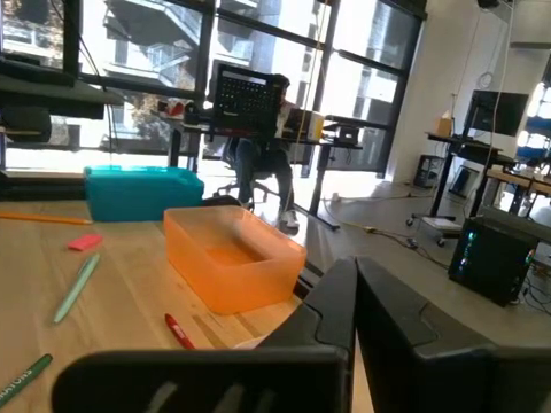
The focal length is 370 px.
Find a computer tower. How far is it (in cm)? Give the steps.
Location: (495, 252)
Edges: (457, 248), (525, 275)
Apparent span = sqrt((525 - 457)**2 + (275 - 248)**2) = 73 px
True span ~ 49.6 cm
Depth = focal length * true span / apparent span = 370 * 49.6 / 73 = 251.4 cm
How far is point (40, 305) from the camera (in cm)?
37.6
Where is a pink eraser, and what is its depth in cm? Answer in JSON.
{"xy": [84, 242], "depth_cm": 51.4}
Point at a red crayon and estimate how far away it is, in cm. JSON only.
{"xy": [181, 337], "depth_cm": 36.9}
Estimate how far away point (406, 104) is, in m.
5.096
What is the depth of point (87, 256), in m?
0.489
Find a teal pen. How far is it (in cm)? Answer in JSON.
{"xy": [87, 269], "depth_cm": 45.1}
